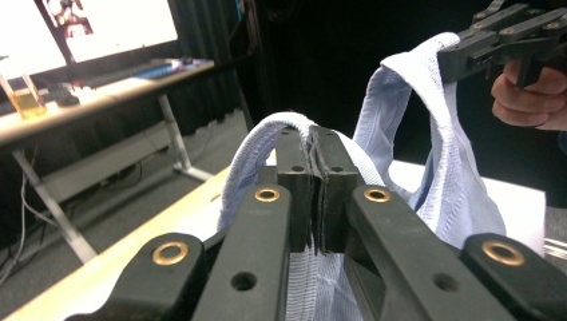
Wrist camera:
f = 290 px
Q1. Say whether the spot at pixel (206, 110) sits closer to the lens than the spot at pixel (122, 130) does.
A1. Nope

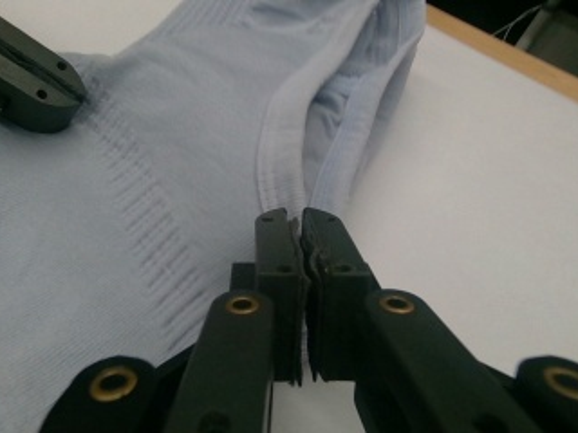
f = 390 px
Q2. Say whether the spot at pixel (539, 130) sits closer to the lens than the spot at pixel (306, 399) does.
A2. Nope

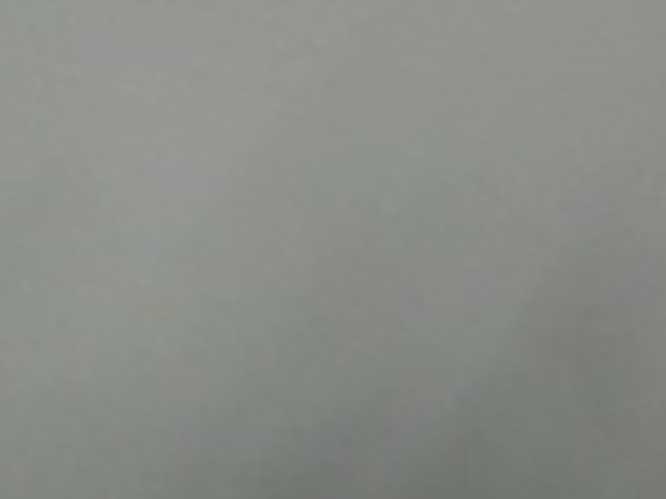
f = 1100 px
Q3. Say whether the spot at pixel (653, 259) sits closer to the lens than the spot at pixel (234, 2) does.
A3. Yep

